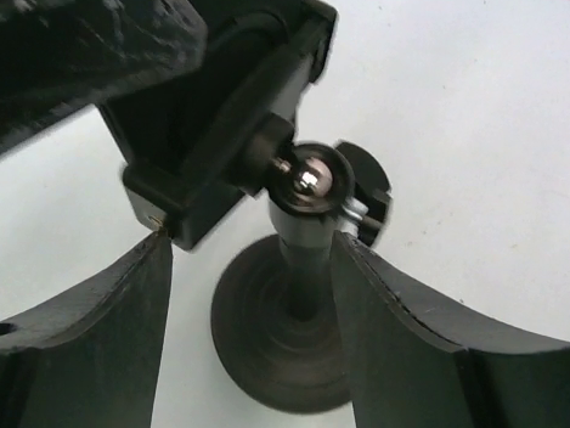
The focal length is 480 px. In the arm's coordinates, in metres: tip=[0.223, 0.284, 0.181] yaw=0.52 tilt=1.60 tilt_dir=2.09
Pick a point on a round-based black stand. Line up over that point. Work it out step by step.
Round-based black stand: at (281, 350)
Spot straight below the gripper: (262, 402)
Offset right in the image ≈ 0.011 m
Offset up in the image ≈ 0.028 m
Image right, in the arm's axes = (cos(yaw), sin(yaw)) = (cos(0.52), sin(0.52)) = (0.868, 0.497)
Image up, in the arm's axes = (-sin(yaw), cos(yaw)) = (-0.497, 0.868)
Move = offset right * image right + offset up * image up = 0.011 * (0.868, 0.497) + 0.028 * (-0.497, 0.868) = (-0.004, 0.030) m
Target = tip + move = (0.223, 0.284) + (-0.004, 0.030) = (0.219, 0.314) m
Length of the move = sqrt((-0.004)^2 + 0.030^2) = 0.030 m
Lined up before the move (within 0.02 m)? 0.030 >= 0.02, so no
